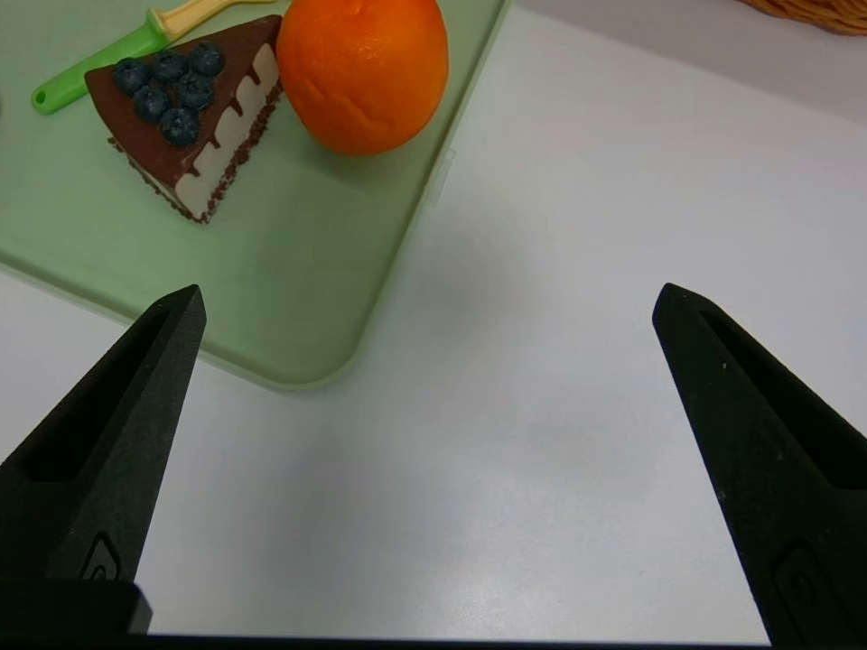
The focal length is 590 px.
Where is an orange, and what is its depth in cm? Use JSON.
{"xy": [361, 48], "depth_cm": 22.1}
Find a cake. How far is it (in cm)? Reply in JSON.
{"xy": [185, 100], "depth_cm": 24.6}
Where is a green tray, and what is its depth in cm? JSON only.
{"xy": [44, 206], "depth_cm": 29.4}
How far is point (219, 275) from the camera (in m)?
0.286
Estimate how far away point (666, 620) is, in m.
0.258
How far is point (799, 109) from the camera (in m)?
0.286
